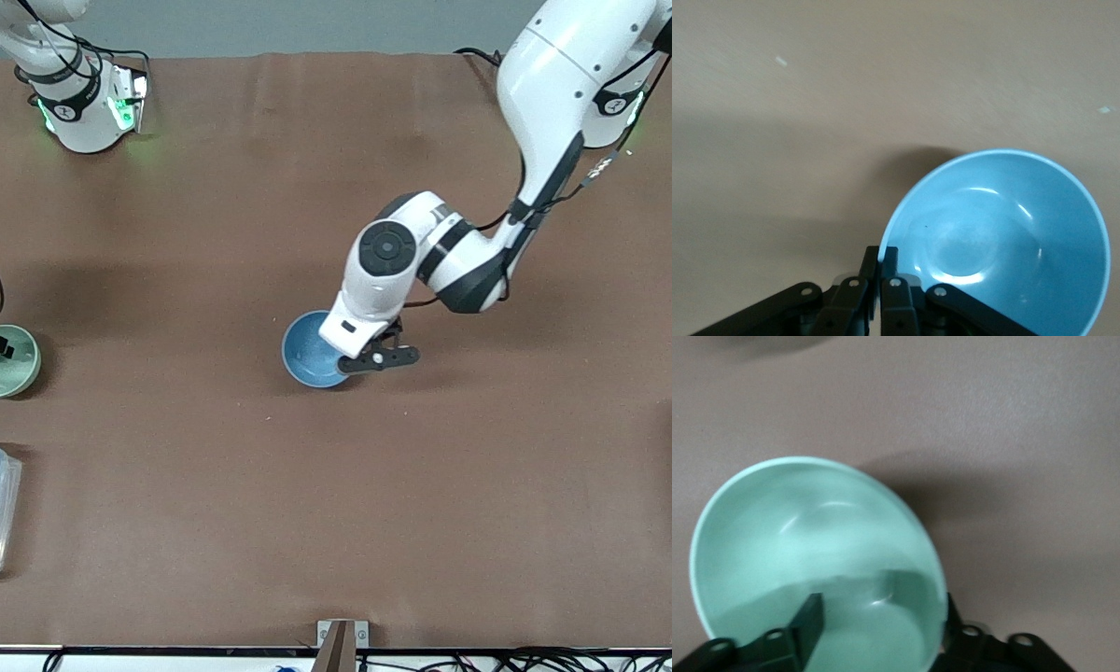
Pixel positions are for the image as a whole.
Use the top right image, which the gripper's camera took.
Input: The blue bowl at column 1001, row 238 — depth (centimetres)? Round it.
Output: 19
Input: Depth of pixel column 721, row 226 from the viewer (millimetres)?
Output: 196
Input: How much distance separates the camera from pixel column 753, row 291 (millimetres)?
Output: 207
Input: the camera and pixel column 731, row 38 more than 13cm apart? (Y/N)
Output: Y
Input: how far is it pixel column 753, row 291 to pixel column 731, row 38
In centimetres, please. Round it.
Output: 18
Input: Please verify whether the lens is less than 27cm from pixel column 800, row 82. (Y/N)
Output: Y
